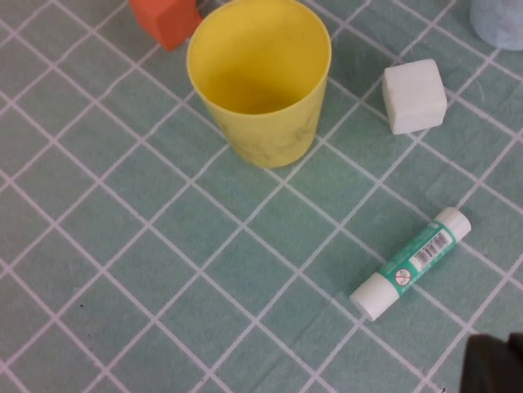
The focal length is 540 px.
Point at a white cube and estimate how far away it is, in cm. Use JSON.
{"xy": [412, 89], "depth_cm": 34.8}
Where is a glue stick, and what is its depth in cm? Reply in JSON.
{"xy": [381, 290], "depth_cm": 31.4}
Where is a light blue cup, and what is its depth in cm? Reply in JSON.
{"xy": [510, 24], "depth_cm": 35.6}
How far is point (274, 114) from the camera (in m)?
0.281
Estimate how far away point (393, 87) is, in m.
0.350
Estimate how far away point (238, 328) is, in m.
0.332
